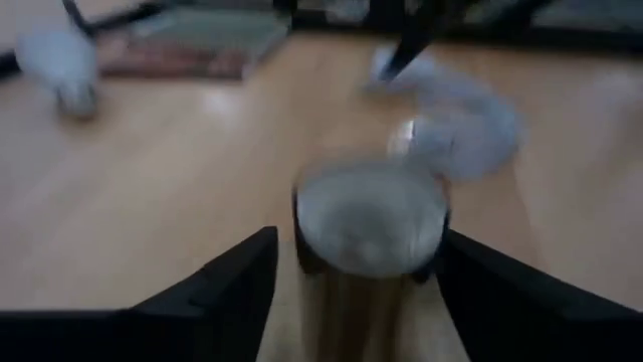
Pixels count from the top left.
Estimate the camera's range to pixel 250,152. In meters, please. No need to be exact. 0.23 metres.
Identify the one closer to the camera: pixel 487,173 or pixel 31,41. Pixel 487,173.
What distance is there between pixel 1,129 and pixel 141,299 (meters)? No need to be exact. 0.22 metres.
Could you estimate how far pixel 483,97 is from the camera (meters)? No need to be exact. 0.29 metres.
